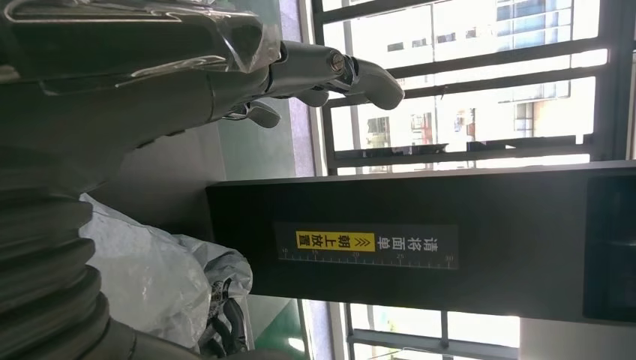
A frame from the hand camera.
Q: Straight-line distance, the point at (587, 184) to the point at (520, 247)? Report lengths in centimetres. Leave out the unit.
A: 7.5
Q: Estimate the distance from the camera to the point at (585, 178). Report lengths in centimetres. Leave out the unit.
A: 26.8
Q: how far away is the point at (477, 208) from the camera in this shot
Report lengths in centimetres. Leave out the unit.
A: 29.9
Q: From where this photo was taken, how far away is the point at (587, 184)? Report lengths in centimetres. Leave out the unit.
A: 26.8
